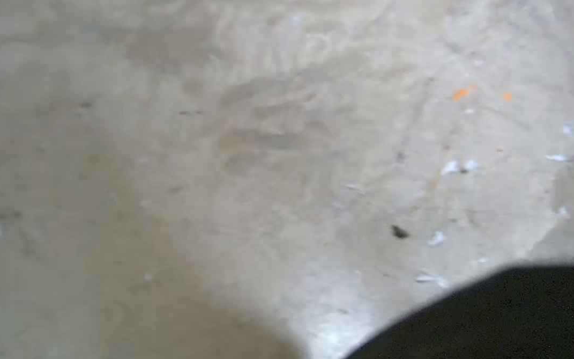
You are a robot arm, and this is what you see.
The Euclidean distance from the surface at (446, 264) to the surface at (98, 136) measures 100mm.
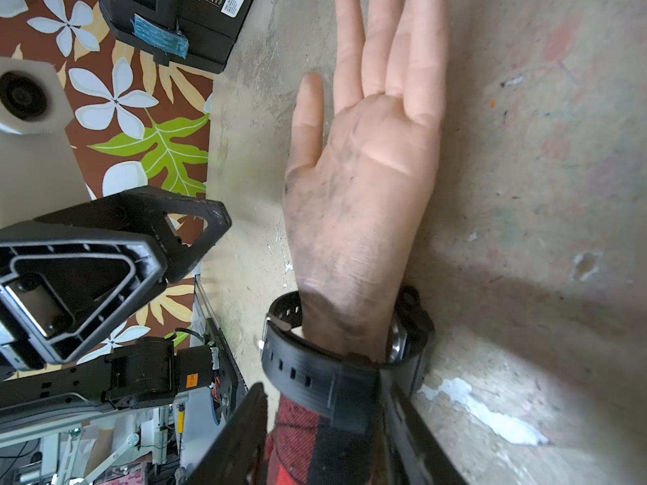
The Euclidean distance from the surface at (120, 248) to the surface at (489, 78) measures 175mm.
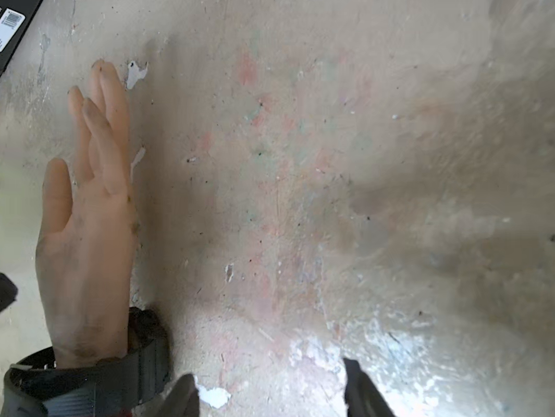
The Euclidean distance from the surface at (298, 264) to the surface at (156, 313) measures 124mm.
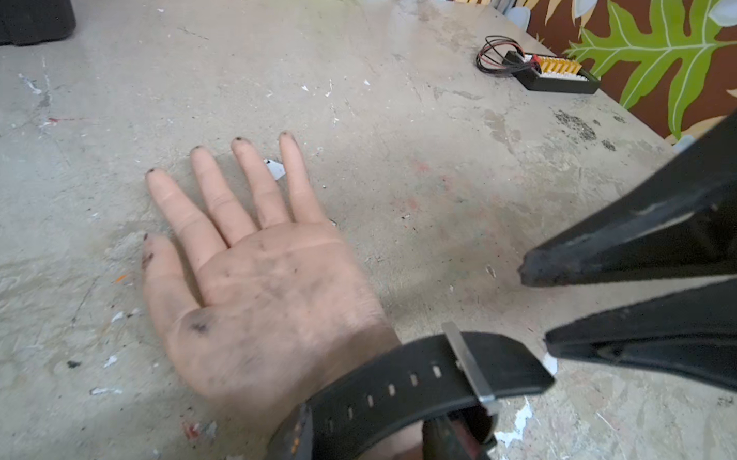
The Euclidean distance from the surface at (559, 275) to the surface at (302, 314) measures 95mm.
